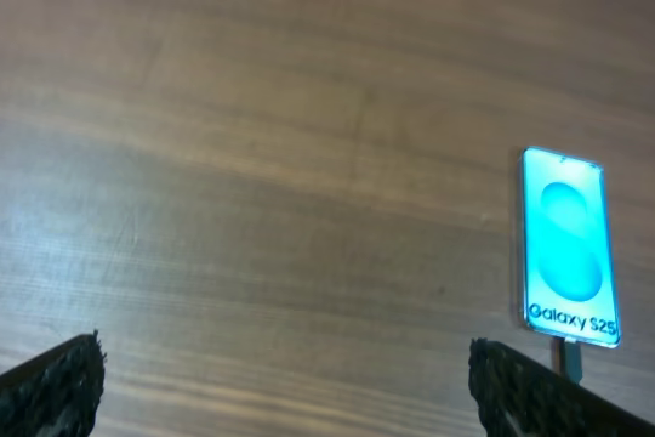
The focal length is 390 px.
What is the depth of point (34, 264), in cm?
23.6
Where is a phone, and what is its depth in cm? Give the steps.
Pixel: (567, 278)
Opposite edges: (556, 153), (573, 339)
Size in the image = sqrt((573 - 556)^2 + (339 - 153)^2) = 187 px
Physical size: about 14.7 cm
Distance = focal length * physical size / size in the image = 390 * 14.7 / 187 = 30.7 cm
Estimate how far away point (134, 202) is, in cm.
25.9
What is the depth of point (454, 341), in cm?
26.0
